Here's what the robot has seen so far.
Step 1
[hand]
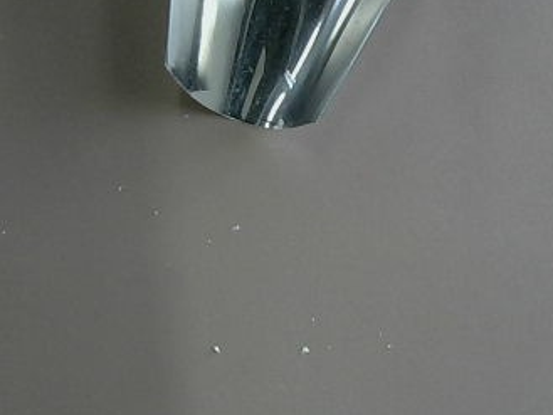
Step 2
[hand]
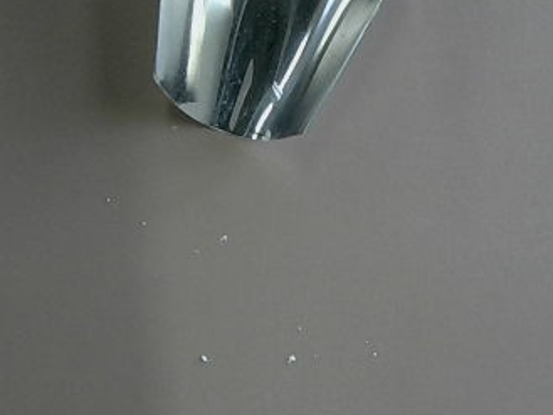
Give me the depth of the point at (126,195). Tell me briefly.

Looks like 0.351m.

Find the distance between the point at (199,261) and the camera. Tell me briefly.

Roughly 0.354m.

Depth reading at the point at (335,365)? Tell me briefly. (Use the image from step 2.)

0.358m or so.

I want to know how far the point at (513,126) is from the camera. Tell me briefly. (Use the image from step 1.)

I'd estimate 0.338m.

